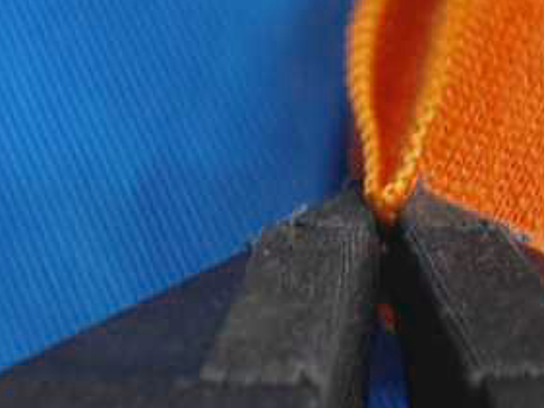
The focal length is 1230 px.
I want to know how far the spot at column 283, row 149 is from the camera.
17.6 centimetres
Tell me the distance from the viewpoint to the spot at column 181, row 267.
17.4 centimetres
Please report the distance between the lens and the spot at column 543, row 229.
17.1 centimetres
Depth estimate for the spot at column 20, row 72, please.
18.2 centimetres
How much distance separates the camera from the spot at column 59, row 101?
18.0 centimetres
